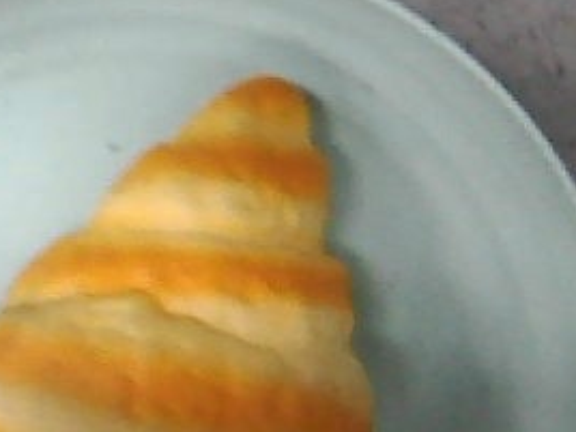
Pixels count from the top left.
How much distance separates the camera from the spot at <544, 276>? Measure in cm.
about 22.3 cm
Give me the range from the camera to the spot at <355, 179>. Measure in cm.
about 23.2 cm
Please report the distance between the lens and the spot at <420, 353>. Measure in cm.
about 23.4 cm
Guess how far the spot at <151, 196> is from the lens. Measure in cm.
about 20.0 cm
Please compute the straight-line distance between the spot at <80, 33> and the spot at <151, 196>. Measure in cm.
about 4.5 cm
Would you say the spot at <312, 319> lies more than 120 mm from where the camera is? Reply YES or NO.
YES
